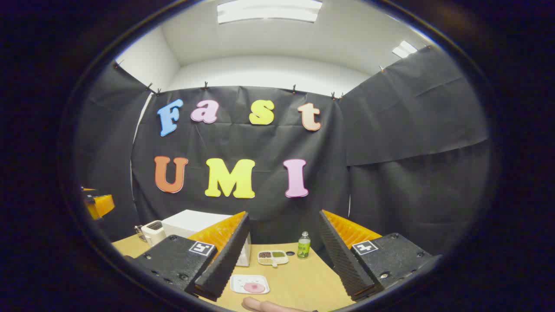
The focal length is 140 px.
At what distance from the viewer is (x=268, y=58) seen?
141.8 centimetres

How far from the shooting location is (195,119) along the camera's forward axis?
874 millimetres

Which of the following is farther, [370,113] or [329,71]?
[329,71]

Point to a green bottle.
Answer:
(304, 245)

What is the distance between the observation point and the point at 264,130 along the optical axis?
98.7 cm

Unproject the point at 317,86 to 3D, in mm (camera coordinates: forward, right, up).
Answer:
(1208, 394, 842)

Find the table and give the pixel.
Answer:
(304,282)

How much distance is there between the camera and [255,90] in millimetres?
1030

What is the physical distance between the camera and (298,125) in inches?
41.17

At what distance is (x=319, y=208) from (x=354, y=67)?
2664mm

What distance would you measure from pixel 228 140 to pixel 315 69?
1.682m

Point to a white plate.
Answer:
[243,282]

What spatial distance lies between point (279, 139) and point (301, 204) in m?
0.560

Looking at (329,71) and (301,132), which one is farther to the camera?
(329,71)

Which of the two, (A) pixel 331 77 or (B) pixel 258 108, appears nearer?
(B) pixel 258 108

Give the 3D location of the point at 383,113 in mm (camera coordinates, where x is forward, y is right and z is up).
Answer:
(699, 715, 353)

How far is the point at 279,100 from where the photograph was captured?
1.072 metres

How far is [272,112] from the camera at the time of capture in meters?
1.032

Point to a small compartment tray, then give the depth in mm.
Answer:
(272, 257), 597 mm

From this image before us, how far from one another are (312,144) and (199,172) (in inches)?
33.76

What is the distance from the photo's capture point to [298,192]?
95.2cm

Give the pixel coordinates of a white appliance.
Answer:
(151, 232)

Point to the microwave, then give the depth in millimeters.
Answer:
(186, 223), 505 millimeters
